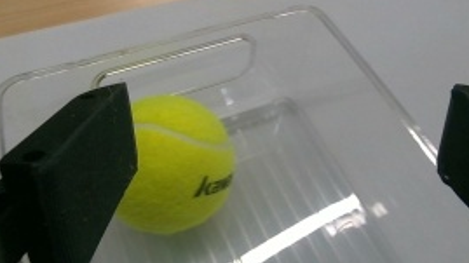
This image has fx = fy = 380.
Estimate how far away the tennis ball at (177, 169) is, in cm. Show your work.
Real span ≈ 6.1 cm
Edges: (169, 233), (187, 98)
Span in pixels = √((187 − 169)² + (233 − 98)²) = 136 px
Distance from the camera = focal length × real span ÷ span in pixels = 380 × 6.1 ÷ 136 = 17.0 cm
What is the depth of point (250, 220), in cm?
20.5
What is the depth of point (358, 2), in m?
0.33
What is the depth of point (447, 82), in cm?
28.4
